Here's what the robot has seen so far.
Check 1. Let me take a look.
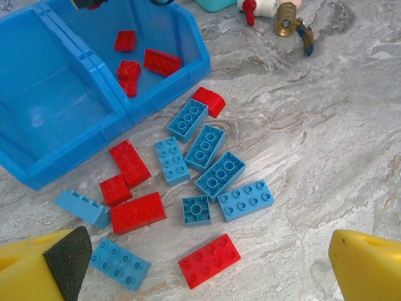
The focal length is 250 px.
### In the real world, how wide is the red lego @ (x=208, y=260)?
About 31 millimeters across.

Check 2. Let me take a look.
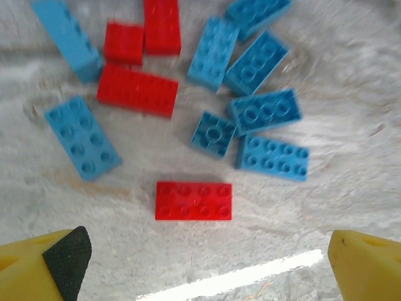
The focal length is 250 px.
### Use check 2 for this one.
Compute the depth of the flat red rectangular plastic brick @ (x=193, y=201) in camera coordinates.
That's 202 millimeters.

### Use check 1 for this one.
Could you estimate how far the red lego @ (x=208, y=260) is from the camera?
It's about 270 millimeters away.

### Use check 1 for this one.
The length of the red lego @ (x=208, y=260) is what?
I'd put the red lego @ (x=208, y=260) at 63 millimeters.

